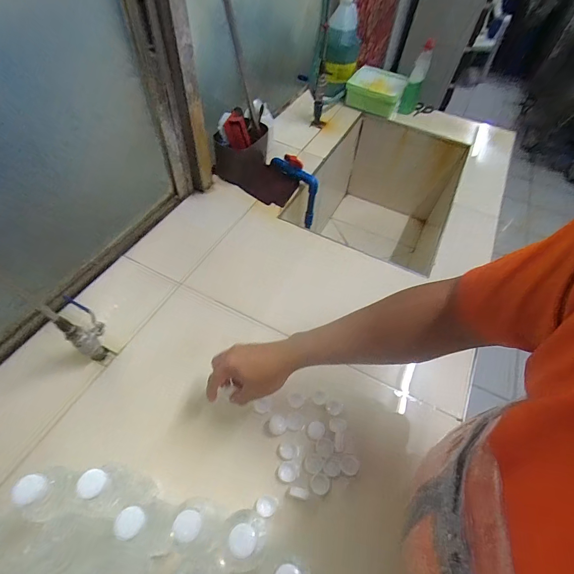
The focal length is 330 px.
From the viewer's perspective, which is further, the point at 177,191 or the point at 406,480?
the point at 177,191

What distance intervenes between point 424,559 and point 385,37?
7.885ft

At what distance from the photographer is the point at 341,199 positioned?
1.65m

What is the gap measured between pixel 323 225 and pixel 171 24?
98.8 centimetres

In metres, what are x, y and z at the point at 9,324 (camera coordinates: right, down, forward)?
(-0.488, 0.066, 0.587)

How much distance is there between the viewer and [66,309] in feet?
2.18

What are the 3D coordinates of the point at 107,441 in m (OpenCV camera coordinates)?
(-0.284, 0.244, 0.530)

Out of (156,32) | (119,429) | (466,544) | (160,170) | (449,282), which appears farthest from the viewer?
(160,170)

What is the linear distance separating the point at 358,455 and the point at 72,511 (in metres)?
0.46

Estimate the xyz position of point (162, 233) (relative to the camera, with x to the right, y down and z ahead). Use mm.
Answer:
(-339, -147, 912)

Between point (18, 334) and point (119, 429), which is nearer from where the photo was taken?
point (119, 429)

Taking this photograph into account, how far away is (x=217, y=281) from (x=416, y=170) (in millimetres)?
1134

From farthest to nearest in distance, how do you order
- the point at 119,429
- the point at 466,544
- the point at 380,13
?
the point at 380,13 > the point at 119,429 > the point at 466,544

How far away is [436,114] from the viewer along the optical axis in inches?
57.39

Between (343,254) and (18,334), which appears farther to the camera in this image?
(343,254)

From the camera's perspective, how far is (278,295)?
859mm

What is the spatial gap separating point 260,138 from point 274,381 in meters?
0.73

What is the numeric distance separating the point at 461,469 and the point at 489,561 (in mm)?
72

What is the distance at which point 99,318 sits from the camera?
2.449 feet

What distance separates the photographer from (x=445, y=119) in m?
1.51

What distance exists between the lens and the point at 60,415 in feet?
1.78

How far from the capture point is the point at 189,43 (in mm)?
656

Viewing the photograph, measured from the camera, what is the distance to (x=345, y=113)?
1.35 metres
